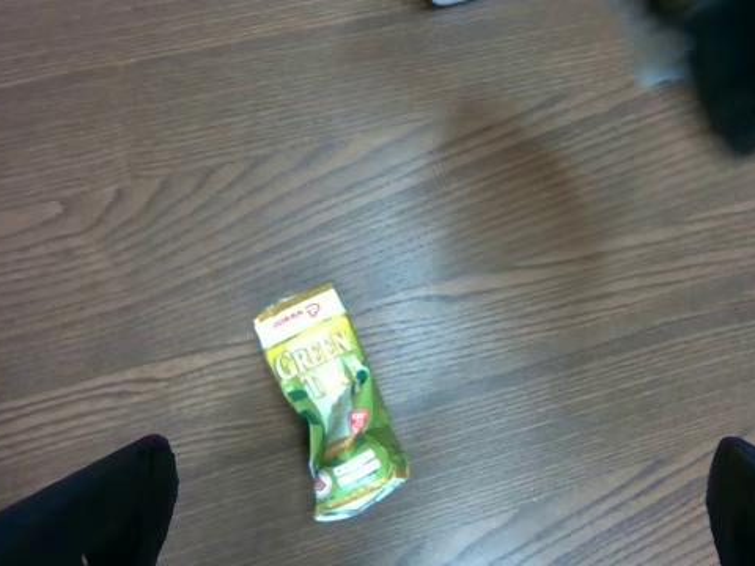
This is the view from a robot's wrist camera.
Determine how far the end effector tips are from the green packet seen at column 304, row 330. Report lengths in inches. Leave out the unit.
8.7

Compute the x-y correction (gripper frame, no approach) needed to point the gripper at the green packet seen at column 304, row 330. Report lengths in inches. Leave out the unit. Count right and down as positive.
-3.0, 3.4

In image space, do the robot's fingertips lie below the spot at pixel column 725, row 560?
no

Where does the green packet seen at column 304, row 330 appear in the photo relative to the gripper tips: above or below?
above

